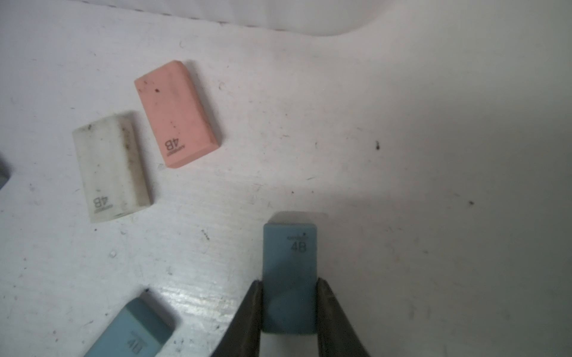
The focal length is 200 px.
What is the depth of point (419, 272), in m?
0.10
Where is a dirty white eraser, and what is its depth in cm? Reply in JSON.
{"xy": [113, 167], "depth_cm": 9.5}
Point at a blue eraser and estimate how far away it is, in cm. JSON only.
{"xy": [289, 256], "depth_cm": 9.1}
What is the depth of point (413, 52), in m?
0.10
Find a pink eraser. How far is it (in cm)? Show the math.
Location: (178, 114)
Endpoints: (150, 124), (201, 103)
Apparent size = √((201 − 150)² + (124 − 103)²) = 55 px
Actual size ≈ 2.6 cm
Distance from the camera = focal length × actual size / apparent size = 200 × 2.6 / 55 = 9.5 cm
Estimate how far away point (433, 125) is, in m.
0.10
